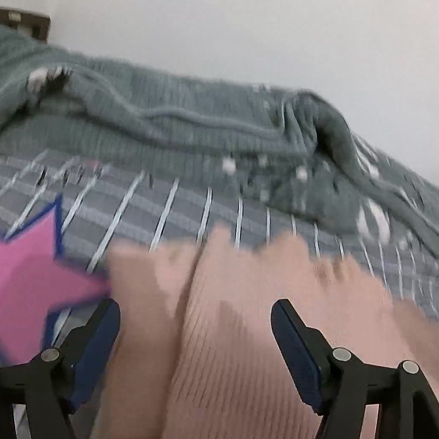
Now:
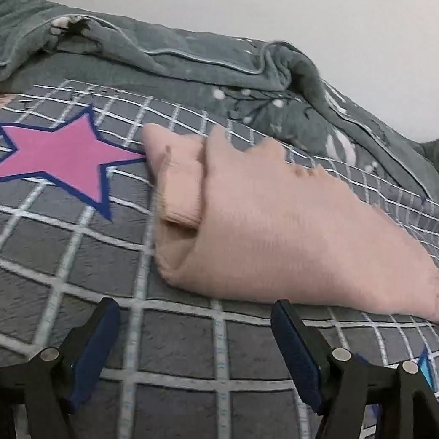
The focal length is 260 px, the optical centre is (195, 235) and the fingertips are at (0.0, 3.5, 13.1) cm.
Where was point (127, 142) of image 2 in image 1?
[94, 260]
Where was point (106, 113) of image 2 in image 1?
[76, 212]
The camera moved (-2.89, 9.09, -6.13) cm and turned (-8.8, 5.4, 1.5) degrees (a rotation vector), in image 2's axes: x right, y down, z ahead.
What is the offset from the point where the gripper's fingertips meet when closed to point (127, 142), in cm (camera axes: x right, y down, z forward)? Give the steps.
Match in image 1: (94, 260)
Lens distortion: too large to triangulate
Estimated depth ≈ 25.8 cm
Right of the camera ≈ -7.3 cm
Down from the camera ≈ -10.0 cm
Offset = (right, down, depth) - fingertips = (-7.3, -10.0, 25.8) - (0.0, 3.5, 13.1) = (-7.3, -13.5, 12.7) cm
Between the fingers? no
